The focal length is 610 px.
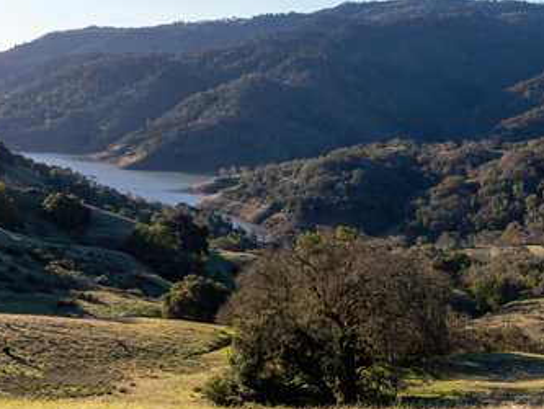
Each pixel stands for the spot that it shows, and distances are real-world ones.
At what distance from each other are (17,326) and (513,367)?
28.5 metres

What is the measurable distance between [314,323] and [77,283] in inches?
1448

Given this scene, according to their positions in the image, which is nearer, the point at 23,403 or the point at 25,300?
the point at 23,403

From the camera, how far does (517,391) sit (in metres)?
27.3

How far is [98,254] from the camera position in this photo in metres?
71.1

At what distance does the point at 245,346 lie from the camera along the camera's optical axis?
992 inches

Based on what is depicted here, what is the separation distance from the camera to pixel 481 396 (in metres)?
26.2

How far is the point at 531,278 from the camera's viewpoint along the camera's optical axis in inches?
2931

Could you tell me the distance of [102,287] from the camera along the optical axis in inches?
2299

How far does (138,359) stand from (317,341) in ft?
44.2

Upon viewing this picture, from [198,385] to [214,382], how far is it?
4443 millimetres

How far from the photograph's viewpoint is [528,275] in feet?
250

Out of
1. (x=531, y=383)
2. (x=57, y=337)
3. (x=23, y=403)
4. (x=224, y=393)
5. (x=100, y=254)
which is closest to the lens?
(x=23, y=403)

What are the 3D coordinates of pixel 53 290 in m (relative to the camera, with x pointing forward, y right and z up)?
(52.35, -17.94, -6.87)

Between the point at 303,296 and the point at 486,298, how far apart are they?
5214cm

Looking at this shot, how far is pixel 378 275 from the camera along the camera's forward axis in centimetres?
2604

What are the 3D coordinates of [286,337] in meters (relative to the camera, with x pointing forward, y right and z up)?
(24.71, 0.62, -5.11)

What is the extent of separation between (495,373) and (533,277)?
43.9 metres

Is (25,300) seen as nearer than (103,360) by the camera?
No

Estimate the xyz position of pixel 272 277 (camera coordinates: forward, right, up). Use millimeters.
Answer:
(28686, 49, -3243)

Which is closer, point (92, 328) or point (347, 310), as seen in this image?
point (347, 310)

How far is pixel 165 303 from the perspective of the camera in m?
51.3

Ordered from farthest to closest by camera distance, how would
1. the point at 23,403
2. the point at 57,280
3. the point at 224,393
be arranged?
the point at 57,280 > the point at 224,393 > the point at 23,403
